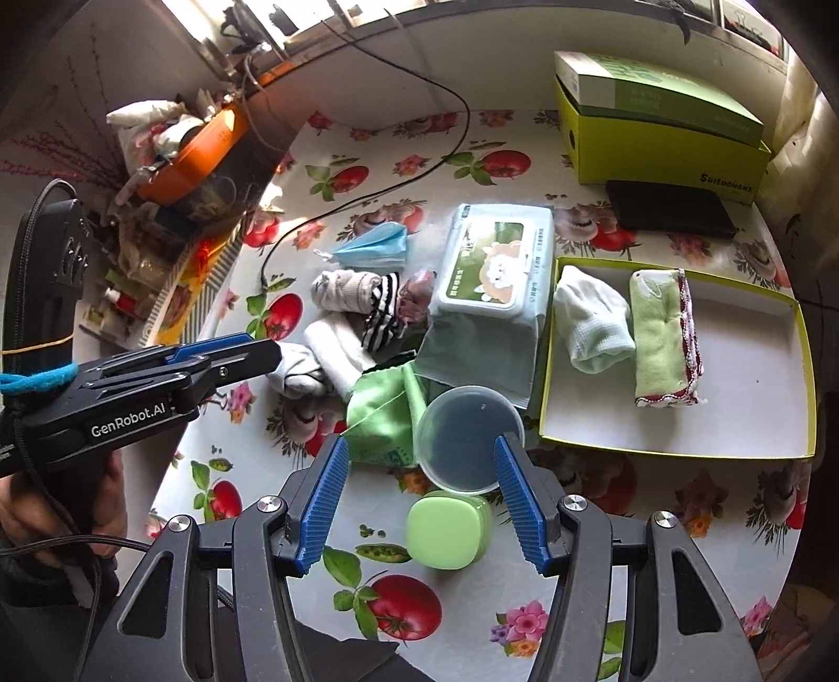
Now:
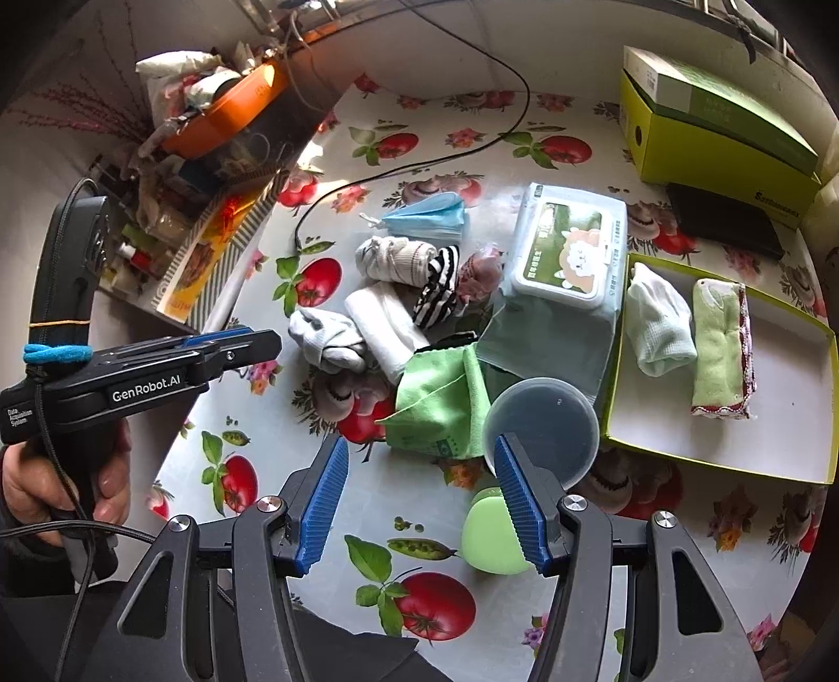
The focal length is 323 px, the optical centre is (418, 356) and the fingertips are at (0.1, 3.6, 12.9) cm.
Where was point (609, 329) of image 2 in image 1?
[532, 334]
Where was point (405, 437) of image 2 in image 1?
[361, 451]
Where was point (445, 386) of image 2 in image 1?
[389, 402]
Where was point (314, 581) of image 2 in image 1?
[297, 590]
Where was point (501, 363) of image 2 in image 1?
[437, 377]
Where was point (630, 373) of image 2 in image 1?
[567, 373]
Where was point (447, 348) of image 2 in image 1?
[389, 367]
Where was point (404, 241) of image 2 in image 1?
[350, 273]
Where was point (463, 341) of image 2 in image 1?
[404, 359]
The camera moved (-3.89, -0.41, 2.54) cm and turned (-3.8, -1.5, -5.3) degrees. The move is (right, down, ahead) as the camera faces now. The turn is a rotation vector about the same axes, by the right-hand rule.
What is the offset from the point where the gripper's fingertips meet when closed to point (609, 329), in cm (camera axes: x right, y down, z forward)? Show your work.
Match in image 1: (532, 334)
Lens distortion: too large to triangulate
Depth by eye ≈ 18.2 cm
Right of the camera ≈ 12.3 cm
Down from the camera ≈ -1.8 cm
Offset = (right, down, depth) - fingertips = (12.3, -1.8, 18.2) - (0.1, 3.6, 12.9) = (12.2, -5.4, 5.3) cm
Would closing now pinch that exact spot? no
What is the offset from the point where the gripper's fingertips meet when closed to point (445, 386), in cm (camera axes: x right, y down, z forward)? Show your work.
Match in image 1: (389, 402)
Lens distortion: small
With the camera's turn undone = (389, 402) rotated by (3.8, 1.5, 5.3) degrees = (395, 378)
Shift in x = 395 - 445 = -50 px
Pixels from centre = 395 - 418 = -23 px
Depth = (focal length × move right - pixels from centre × move ahead) / shift = (323 × (-3.89) - (-23) × 2.54) / (-50) = (-1256.47 - (-58.42)) / (-50) = -1198.05 / (-50) = 24.0 cm
Right of the camera = (x - centre x) × depth / focal length = (445 - 418) × 24.0 / 323 = 2.0 cm
Down from the camera = (y - centre y) × depth / focal length = (386 - 356) × 24.0 / 323 = 2.2 cm
Offset = (right, down, depth) - fingertips = (2.0, 2.2, 24.0) - (0.1, 3.6, 12.9) = (1.9, -1.4, 11.1) cm
Would closing now pinch that exact spot? no
